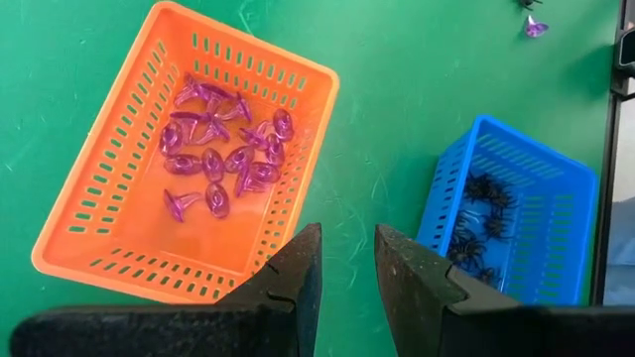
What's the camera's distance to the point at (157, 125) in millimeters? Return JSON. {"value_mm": 212}
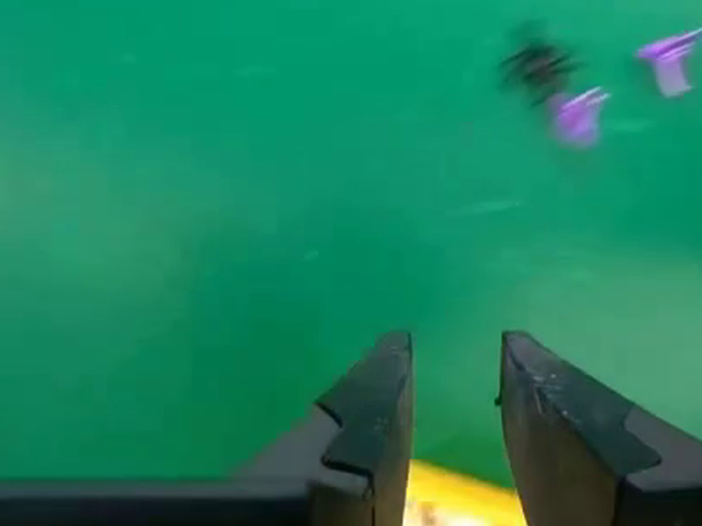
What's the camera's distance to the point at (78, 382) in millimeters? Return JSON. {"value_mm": 220}
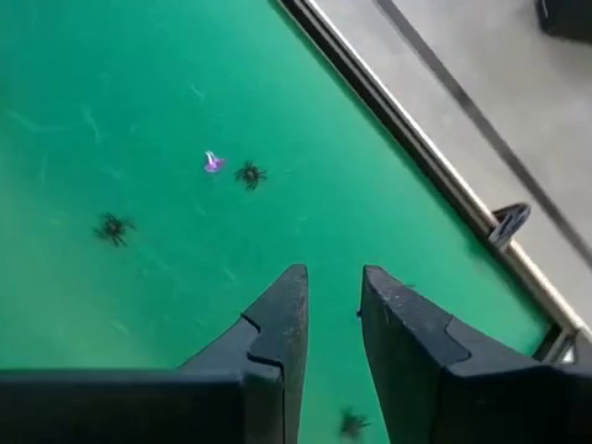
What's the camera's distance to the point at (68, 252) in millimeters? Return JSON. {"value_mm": 361}
